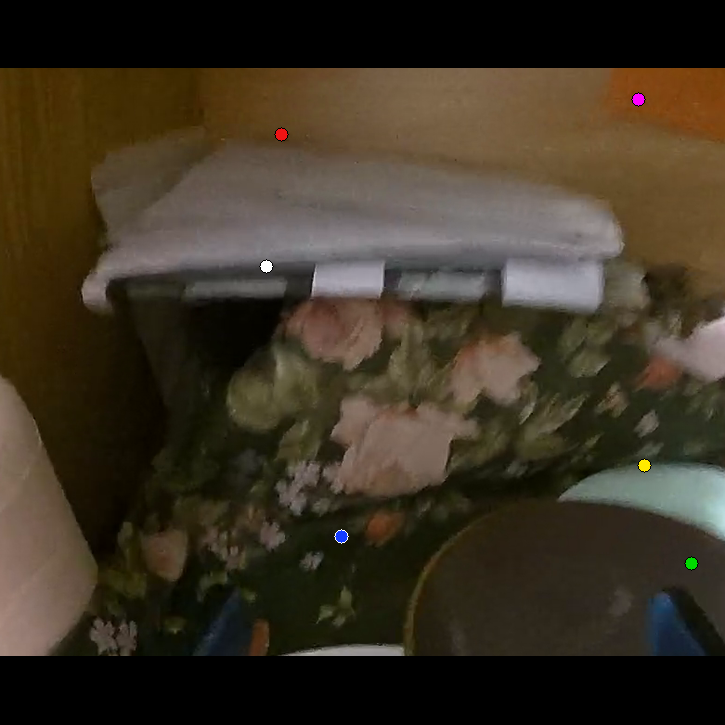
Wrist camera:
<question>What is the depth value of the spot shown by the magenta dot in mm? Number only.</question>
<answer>291</answer>
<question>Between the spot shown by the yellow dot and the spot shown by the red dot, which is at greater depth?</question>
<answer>spot shown by the red dot</answer>
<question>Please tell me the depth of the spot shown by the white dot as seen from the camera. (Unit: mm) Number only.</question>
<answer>214</answer>
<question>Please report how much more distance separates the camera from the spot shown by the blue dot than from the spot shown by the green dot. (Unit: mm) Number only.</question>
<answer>49</answer>
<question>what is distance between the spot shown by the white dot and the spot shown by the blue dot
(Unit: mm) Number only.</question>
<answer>134</answer>
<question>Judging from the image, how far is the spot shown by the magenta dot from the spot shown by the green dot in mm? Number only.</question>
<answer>268</answer>
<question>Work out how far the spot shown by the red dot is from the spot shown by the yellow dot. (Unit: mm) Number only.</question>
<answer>303</answer>
